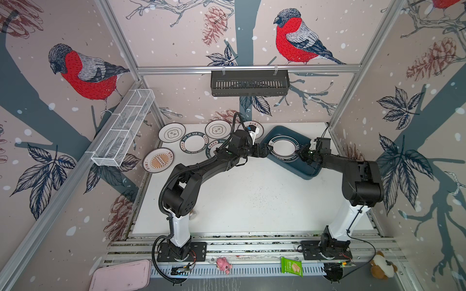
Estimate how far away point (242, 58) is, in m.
0.934
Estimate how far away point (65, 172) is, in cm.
58.1
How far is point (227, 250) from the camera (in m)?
0.755
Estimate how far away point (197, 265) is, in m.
0.717
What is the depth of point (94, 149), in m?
0.653
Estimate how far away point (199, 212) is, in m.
0.851
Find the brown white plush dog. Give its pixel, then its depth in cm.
(380, 268), 68.4 cm
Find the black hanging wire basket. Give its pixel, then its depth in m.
(223, 83), 0.953 m
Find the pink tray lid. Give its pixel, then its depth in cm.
(129, 275), 67.7 cm
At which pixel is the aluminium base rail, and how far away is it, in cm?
(245, 254), 74.1 cm
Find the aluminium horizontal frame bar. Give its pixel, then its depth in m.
(139, 68), 0.935 m
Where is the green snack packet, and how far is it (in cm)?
(295, 267), 69.5 cm
